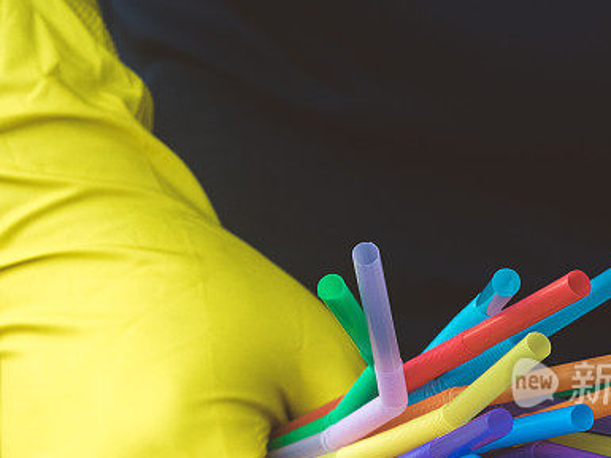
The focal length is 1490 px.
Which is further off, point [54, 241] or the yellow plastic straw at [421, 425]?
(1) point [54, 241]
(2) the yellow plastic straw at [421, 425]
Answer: (1) point [54, 241]
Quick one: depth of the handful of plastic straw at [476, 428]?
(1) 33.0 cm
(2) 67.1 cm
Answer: (1) 33.0 cm
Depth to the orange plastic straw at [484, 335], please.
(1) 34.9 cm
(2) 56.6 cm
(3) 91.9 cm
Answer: (1) 34.9 cm
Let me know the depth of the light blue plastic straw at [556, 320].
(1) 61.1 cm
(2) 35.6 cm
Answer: (2) 35.6 cm
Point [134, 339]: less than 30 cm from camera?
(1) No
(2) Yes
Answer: (1) No
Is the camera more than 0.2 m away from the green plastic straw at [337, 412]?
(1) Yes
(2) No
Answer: (1) Yes
